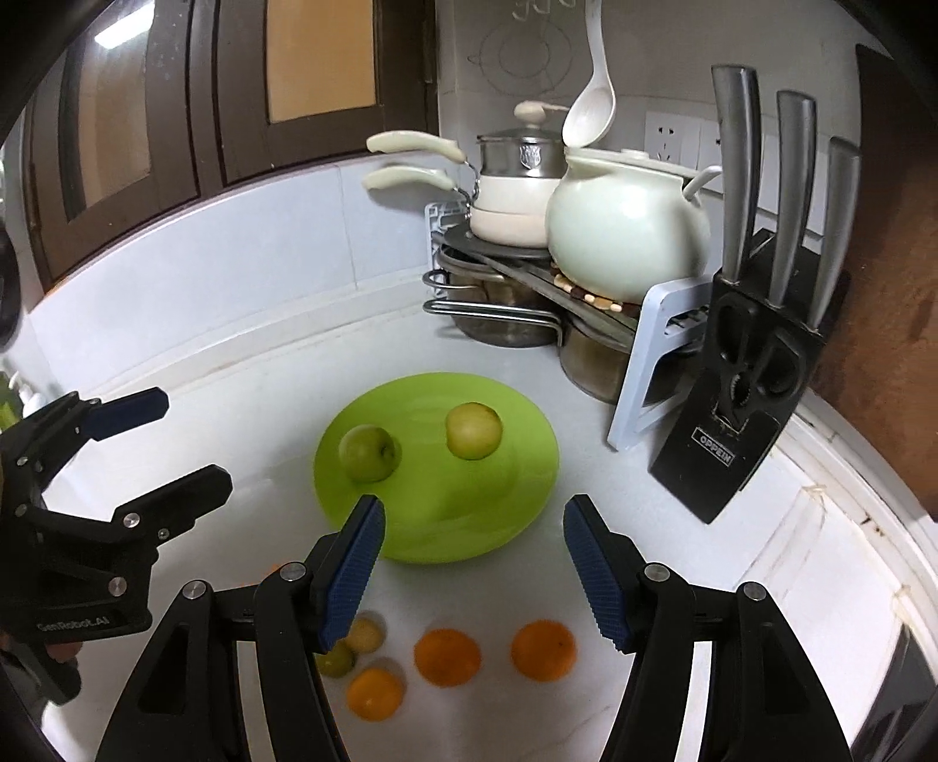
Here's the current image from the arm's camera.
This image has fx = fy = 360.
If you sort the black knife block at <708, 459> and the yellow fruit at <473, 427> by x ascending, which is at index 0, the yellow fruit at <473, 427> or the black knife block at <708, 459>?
The yellow fruit
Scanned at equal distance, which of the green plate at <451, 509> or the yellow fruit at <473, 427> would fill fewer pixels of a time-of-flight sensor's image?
The yellow fruit
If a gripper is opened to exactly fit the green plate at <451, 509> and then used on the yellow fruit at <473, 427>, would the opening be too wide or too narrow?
Too wide
